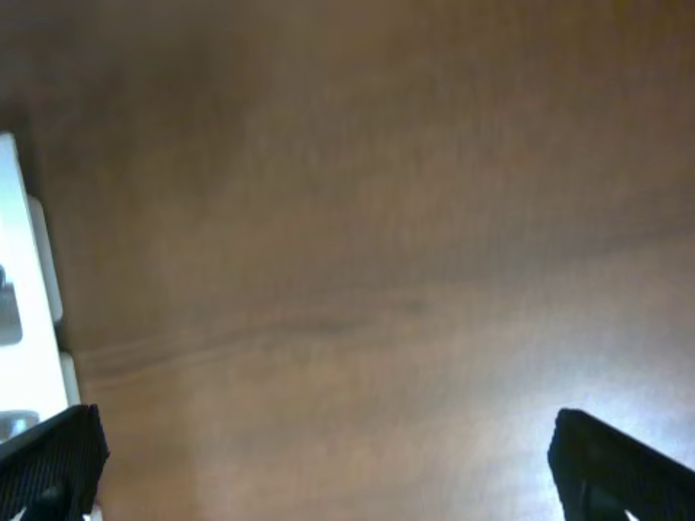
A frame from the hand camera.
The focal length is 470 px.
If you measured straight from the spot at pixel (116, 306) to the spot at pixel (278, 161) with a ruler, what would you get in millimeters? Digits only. 141
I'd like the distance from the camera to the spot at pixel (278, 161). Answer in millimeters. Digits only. 286
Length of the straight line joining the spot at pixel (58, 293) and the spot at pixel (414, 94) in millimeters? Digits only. 260
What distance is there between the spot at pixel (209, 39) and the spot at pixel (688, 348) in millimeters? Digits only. 336
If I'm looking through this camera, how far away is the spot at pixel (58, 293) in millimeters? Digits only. 299
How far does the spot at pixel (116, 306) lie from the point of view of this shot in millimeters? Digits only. 297
